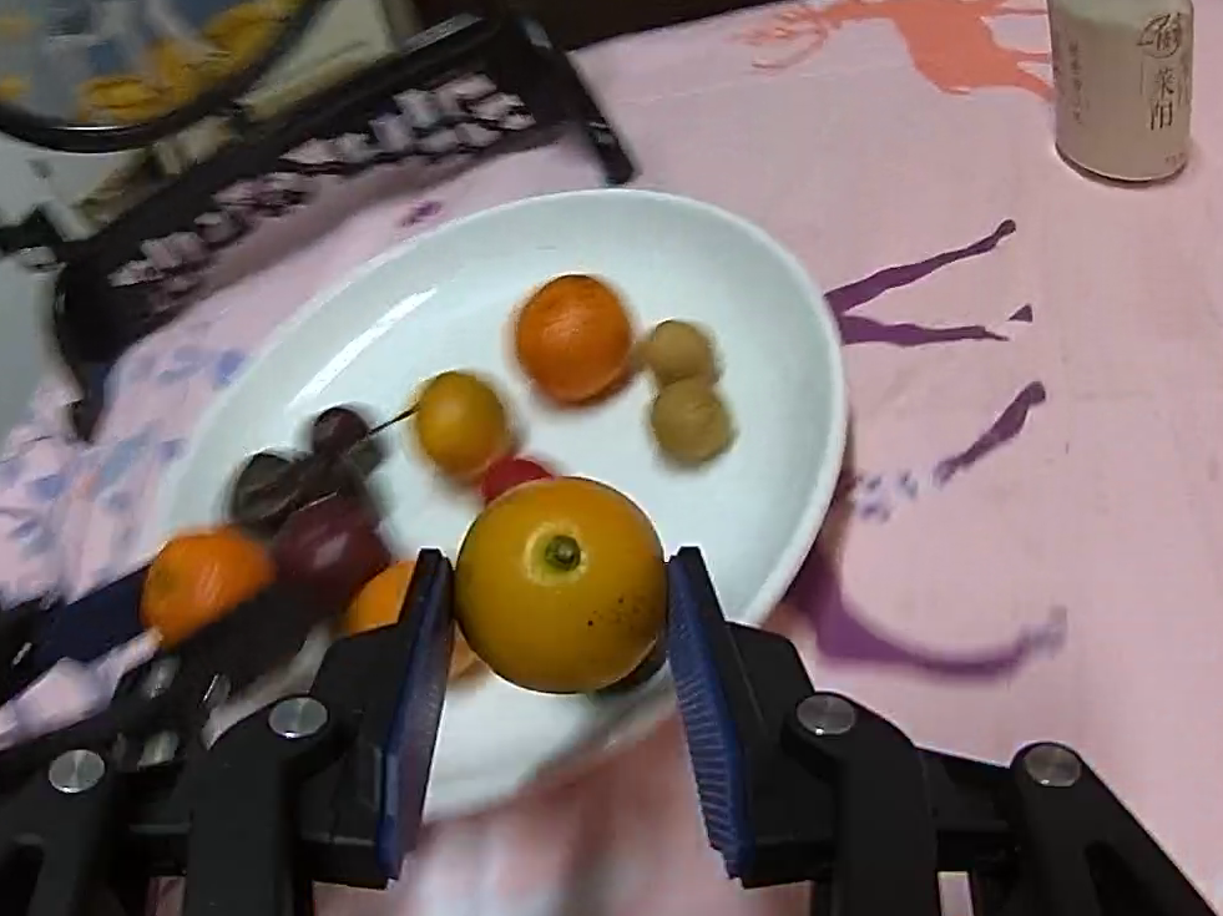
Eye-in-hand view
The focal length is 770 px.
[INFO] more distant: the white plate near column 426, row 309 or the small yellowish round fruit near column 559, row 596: white plate
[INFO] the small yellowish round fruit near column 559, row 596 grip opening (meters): 0.03
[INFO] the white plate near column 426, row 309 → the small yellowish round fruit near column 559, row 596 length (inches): 10
